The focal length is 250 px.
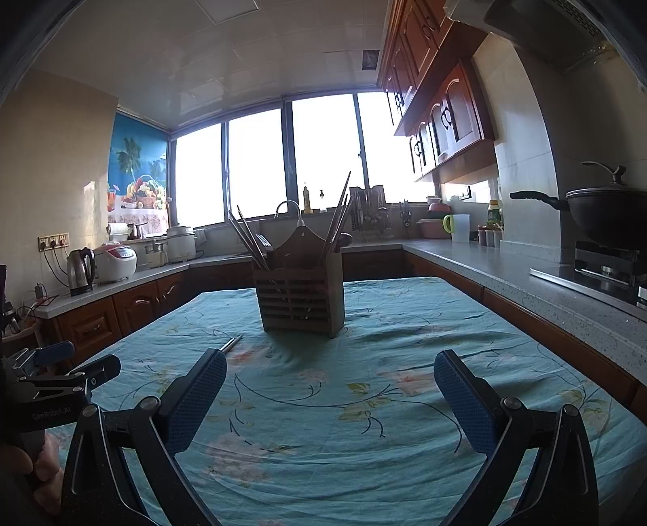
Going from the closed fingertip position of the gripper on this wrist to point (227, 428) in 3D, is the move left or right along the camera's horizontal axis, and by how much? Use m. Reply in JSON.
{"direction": "left", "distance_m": 0.099}

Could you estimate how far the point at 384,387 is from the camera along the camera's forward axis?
0.812ft

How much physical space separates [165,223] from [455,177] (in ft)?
8.684

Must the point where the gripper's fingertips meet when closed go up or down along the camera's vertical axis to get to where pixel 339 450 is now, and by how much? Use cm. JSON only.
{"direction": "down", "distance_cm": 10.4}

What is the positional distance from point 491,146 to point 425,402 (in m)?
1.081

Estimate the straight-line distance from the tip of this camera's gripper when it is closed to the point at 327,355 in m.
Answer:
0.217

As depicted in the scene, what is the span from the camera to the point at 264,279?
16.55 inches

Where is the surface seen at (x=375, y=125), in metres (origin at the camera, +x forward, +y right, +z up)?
(1.931, 0.428, 1.378)

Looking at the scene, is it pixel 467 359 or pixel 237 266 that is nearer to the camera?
pixel 467 359

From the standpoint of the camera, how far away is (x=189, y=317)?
537 millimetres

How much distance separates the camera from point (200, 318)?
0.528 meters

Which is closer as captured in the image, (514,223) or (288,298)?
(288,298)

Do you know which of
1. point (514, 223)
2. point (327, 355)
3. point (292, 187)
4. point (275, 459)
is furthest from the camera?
point (292, 187)

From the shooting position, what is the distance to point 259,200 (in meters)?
2.139

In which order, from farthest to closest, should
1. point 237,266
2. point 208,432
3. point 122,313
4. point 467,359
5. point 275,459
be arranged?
point 237,266 → point 122,313 → point 467,359 → point 208,432 → point 275,459

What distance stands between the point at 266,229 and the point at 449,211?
1447 millimetres

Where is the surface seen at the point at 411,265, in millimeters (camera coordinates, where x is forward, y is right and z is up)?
(1197, 413, 62)

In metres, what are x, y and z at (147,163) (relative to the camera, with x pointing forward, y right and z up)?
(1.721, -1.727, 1.086)

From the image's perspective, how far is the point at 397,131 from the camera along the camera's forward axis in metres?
1.678

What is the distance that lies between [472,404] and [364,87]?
99.84 inches

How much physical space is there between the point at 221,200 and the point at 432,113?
6.335 ft

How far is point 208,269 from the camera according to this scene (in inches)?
59.53

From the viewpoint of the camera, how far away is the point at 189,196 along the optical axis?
7.089 feet

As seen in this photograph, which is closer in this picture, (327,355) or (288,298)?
(327,355)

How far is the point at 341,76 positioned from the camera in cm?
163.2

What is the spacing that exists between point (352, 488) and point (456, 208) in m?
1.956

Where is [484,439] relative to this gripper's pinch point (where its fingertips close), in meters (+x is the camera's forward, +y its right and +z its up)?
(-0.075, 0.048, -0.014)
